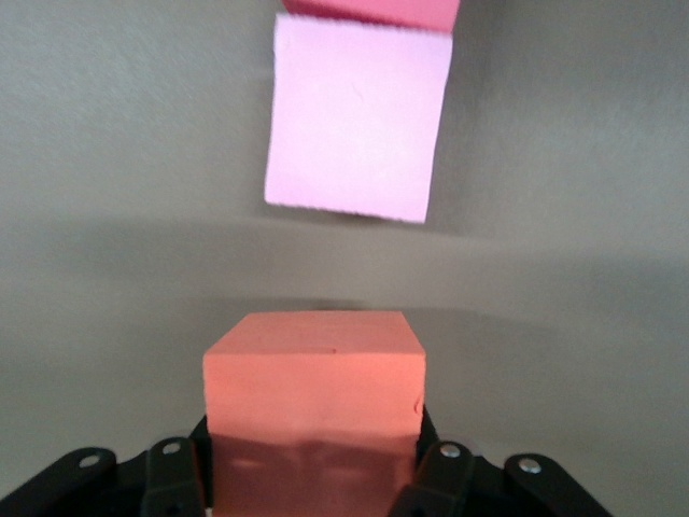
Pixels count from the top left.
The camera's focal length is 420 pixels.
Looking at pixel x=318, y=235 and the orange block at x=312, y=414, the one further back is pixel x=318, y=235.
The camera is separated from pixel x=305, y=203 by one hundred fifty-six millimetres.
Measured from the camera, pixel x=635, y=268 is two hundred five millimetres away.
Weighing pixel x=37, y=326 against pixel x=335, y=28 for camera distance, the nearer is pixel x=335, y=28.
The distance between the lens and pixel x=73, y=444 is two hundred forty-four millimetres.
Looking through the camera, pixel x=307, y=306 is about two hundred seventeen millimetres away.
